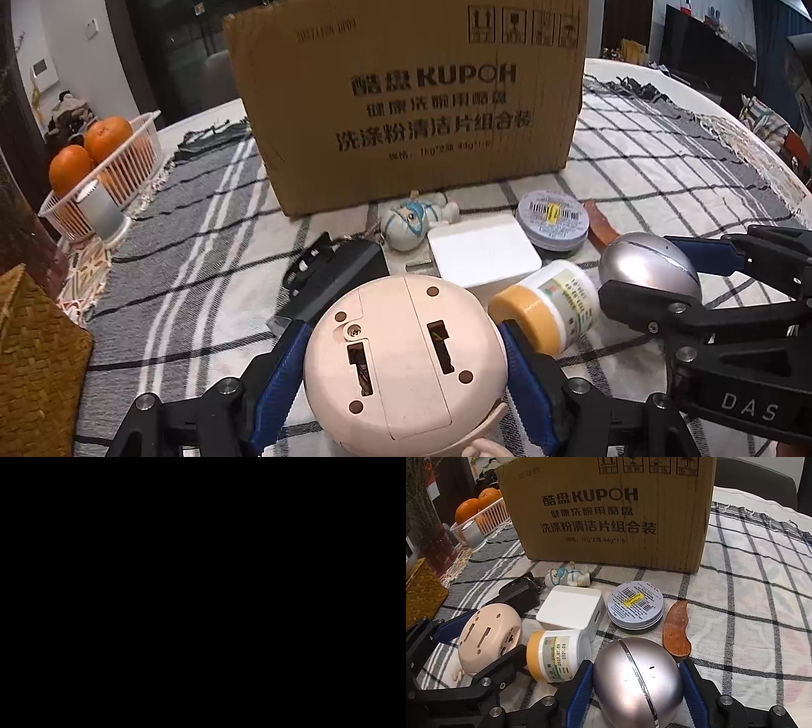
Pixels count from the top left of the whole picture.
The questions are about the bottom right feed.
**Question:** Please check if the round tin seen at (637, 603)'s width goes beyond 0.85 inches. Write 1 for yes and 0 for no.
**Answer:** 1

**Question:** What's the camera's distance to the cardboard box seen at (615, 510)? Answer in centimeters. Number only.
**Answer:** 15.7

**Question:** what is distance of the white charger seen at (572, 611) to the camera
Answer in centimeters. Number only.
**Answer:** 15.6

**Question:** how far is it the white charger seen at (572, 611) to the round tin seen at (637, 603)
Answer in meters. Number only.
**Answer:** 0.056

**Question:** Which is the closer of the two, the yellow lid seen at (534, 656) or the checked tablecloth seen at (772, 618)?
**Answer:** yellow lid

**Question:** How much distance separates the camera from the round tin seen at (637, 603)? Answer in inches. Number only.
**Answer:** 6.3

